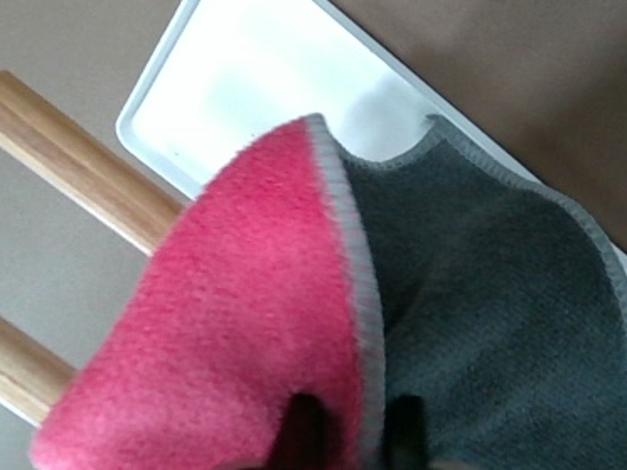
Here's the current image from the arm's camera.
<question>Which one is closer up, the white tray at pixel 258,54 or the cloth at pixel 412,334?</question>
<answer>The cloth</answer>
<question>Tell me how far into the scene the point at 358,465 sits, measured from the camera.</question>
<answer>~14 centimetres</answer>
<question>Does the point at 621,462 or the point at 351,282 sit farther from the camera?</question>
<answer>The point at 621,462</answer>
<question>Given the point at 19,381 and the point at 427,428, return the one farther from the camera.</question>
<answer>The point at 19,381</answer>
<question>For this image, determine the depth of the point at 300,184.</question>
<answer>~15 centimetres</answer>
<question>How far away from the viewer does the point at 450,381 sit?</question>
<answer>~16 centimetres</answer>
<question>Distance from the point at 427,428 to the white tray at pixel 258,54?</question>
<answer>~15 centimetres</answer>
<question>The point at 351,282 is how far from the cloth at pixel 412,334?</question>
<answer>~3 centimetres</answer>
